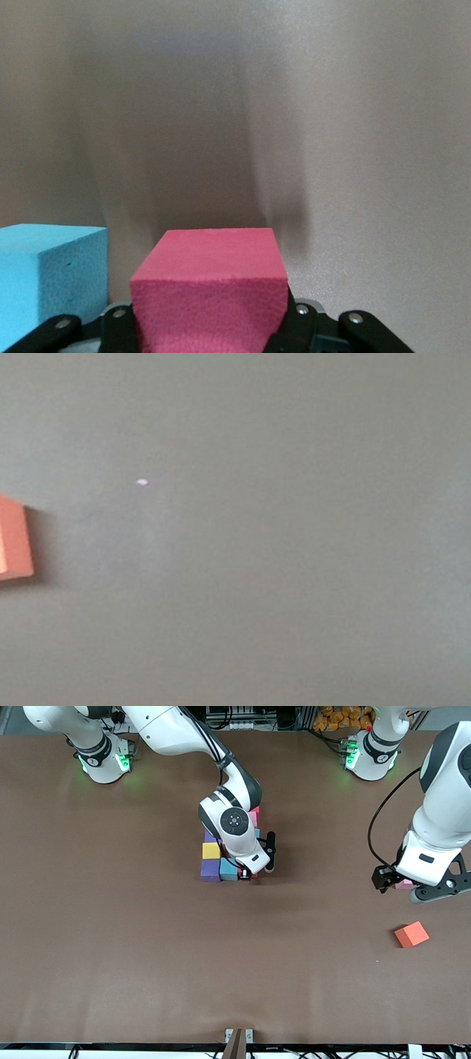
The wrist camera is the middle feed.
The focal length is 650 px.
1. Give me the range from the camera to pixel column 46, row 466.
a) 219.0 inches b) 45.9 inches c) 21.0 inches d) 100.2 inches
c) 21.0 inches
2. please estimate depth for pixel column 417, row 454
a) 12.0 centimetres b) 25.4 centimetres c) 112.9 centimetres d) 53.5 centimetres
d) 53.5 centimetres
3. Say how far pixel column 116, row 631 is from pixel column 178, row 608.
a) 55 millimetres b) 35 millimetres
a) 55 millimetres
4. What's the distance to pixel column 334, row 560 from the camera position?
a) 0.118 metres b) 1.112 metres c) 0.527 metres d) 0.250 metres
c) 0.527 metres
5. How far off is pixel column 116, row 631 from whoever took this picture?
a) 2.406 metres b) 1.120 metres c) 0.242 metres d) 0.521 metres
d) 0.521 metres
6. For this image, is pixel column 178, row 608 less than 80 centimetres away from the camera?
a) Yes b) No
a) Yes
